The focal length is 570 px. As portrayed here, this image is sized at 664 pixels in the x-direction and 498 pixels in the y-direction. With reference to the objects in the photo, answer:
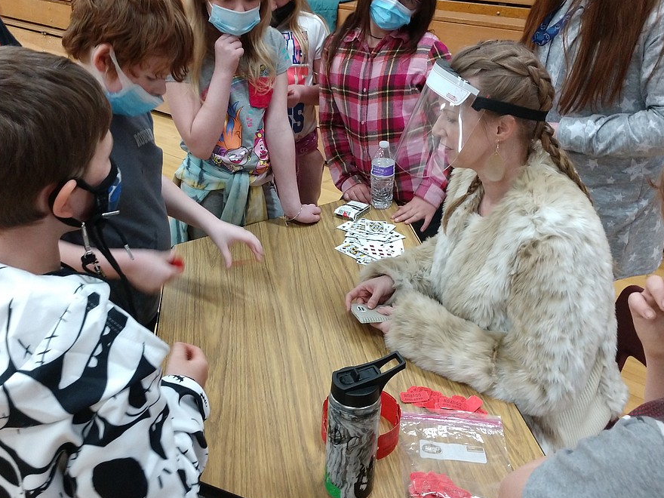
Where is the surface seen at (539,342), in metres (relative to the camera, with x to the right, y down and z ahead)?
(0.43, 0.19, 1.22)

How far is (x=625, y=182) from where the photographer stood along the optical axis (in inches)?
74.9

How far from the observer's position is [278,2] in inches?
97.9

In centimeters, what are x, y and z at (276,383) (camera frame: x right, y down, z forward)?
(-12, 30, 127)

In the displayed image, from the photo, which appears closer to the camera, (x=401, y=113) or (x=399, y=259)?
(x=399, y=259)

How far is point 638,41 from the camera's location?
1.72 meters

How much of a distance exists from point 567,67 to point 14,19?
8228 mm

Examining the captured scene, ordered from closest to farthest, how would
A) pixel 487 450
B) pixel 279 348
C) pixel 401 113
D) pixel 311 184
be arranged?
1. pixel 487 450
2. pixel 279 348
3. pixel 401 113
4. pixel 311 184

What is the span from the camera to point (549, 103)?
146 centimetres

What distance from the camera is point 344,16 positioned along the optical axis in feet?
14.4

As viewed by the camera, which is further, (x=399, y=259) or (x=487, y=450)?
(x=399, y=259)

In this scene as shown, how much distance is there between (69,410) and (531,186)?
110 centimetres

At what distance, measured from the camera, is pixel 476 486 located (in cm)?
106

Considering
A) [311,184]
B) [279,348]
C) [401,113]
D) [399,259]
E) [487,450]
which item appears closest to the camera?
[487,450]

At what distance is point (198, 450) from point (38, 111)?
568 mm

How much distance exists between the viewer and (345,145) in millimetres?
2418

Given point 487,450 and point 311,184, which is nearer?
point 487,450

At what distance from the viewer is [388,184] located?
7.07ft

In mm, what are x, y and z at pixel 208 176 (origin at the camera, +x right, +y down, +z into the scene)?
(-449, -262, 2031)

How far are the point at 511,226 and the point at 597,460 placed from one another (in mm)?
691

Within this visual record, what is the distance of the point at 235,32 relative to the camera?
1.89 m

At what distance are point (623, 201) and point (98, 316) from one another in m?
1.76

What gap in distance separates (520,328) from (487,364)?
0.35 ft
